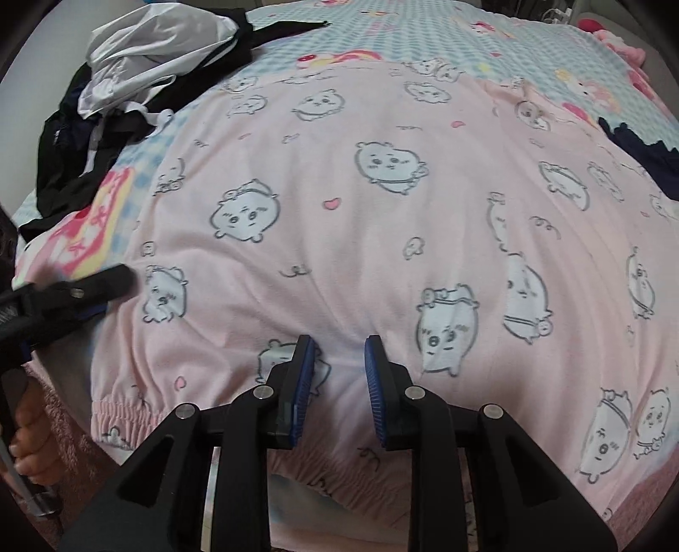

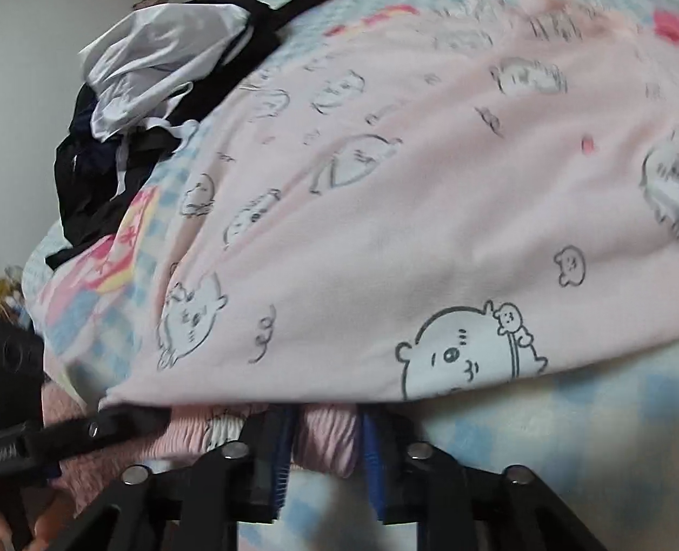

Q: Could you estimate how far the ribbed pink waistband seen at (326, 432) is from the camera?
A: Estimated at 10 centimetres.
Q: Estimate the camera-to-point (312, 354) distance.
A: Its depth is about 10 centimetres.
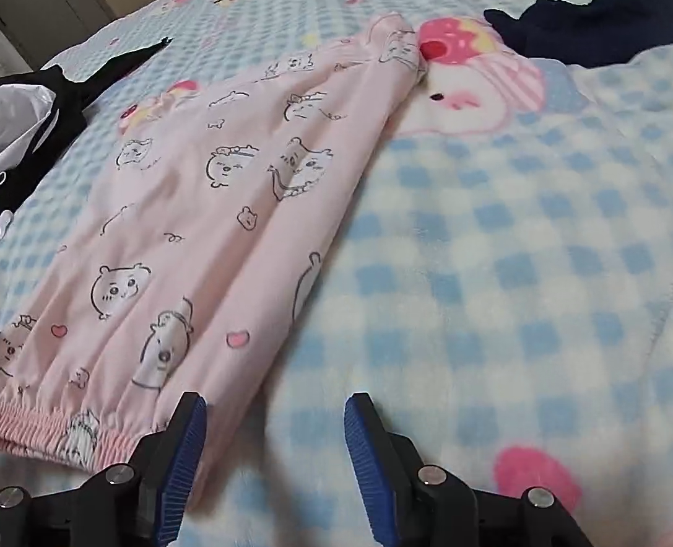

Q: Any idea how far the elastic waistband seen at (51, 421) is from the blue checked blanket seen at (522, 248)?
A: Somewhere around 22 centimetres.
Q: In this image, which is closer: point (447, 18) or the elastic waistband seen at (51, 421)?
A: Closer: the elastic waistband seen at (51, 421)
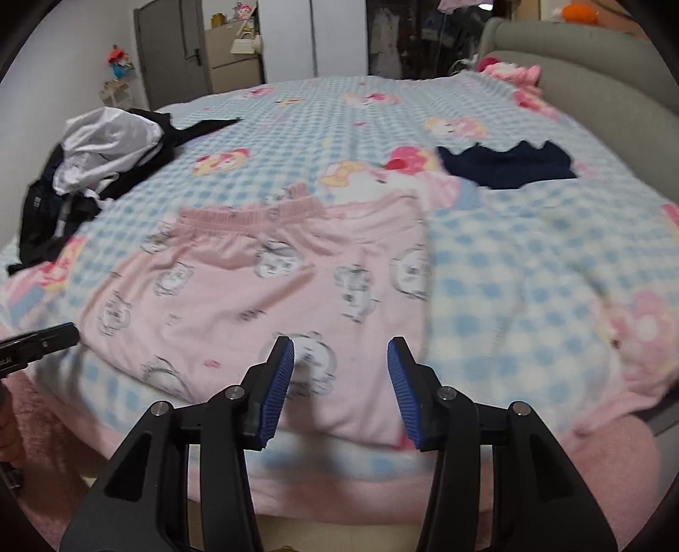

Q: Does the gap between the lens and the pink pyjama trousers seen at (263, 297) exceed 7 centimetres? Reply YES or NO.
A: YES
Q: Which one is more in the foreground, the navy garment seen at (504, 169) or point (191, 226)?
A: Looks like point (191, 226).
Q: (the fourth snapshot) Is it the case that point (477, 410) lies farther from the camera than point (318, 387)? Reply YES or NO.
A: NO
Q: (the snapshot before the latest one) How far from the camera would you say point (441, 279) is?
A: Somewhere near 14 centimetres.
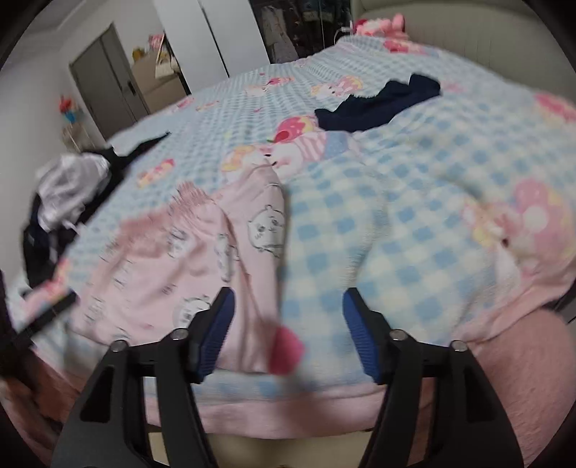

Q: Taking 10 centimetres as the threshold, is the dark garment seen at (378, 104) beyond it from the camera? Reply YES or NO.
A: YES
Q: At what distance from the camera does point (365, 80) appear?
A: Roughly 43 centimetres from the viewpoint.
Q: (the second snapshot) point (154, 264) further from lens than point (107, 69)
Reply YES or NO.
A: NO
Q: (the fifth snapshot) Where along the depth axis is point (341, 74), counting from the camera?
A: 51 centimetres.
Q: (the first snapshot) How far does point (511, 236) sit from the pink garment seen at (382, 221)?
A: Roughly 6 centimetres.
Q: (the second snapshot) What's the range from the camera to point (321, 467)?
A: Maybe 10 centimetres.
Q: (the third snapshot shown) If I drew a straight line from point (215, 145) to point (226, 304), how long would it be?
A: Roughly 13 centimetres in a straight line.
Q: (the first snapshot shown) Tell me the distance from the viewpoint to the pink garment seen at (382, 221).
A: Depth: 12 centimetres.
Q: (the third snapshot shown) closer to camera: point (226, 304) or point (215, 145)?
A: That's point (226, 304).
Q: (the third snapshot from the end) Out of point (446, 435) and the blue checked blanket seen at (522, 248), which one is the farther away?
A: the blue checked blanket seen at (522, 248)
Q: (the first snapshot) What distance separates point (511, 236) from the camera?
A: 10 centimetres from the camera.
